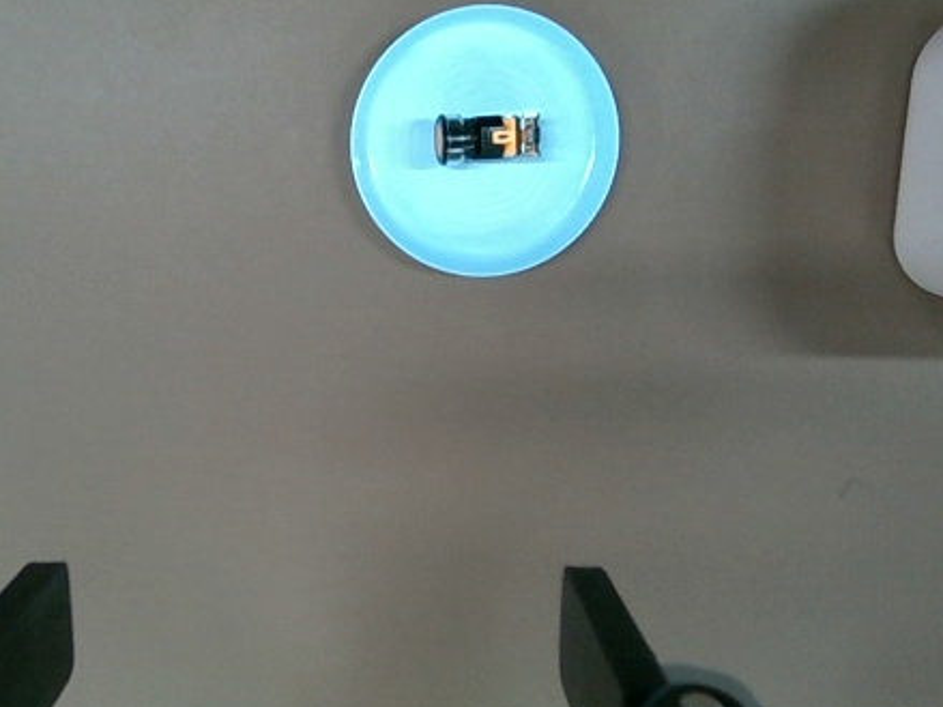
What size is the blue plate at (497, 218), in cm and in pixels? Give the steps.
Physical size ≈ 18.6 cm
Edges: (484, 5), (484, 276)
Size in pixels = 276 − 5 = 271 px
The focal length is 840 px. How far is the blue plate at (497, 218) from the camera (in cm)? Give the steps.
Depth = focal length × physical size ÷ size in pixels = 840 × 18.6 ÷ 271 = 57.7 cm
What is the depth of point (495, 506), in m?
0.64
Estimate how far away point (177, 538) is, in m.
0.65
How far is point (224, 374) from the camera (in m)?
0.63
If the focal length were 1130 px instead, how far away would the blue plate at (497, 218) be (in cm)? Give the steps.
Depth = focal length × physical size ÷ size in pixels = 1130 × 18.6 ÷ 271 = 77.6 cm
